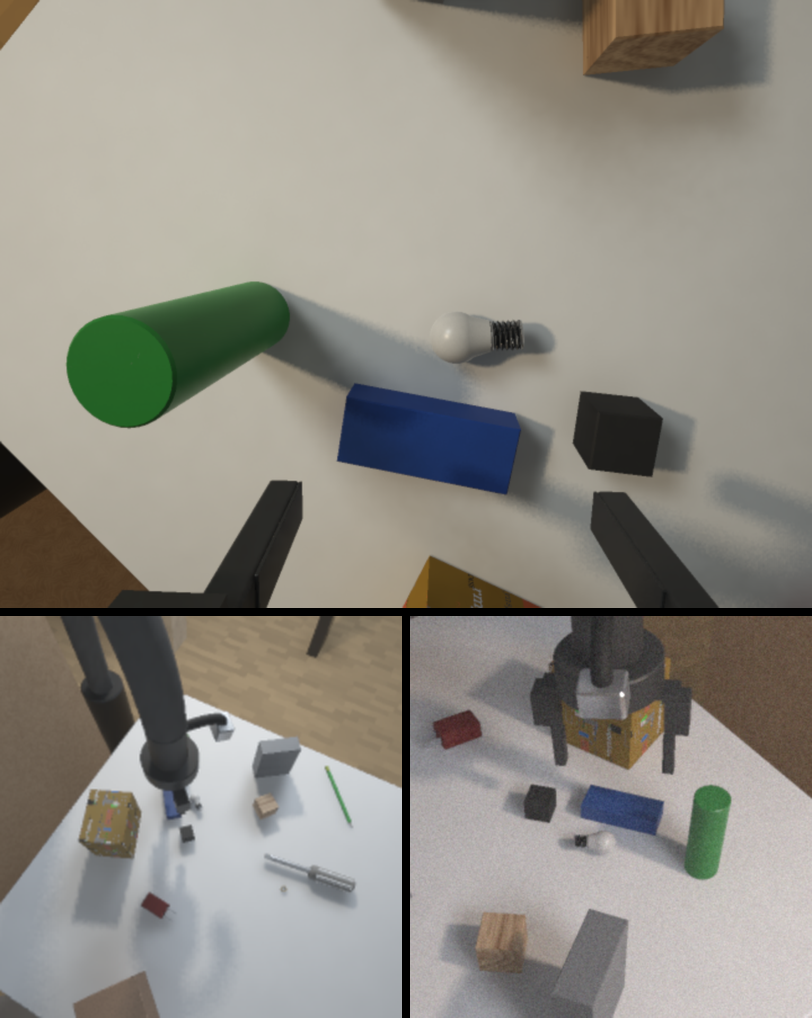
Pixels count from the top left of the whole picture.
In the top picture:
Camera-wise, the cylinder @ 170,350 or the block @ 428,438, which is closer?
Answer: cylinder
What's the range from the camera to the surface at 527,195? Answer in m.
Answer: 0.175
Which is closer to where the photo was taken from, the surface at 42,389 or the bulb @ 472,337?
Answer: bulb @ 472,337
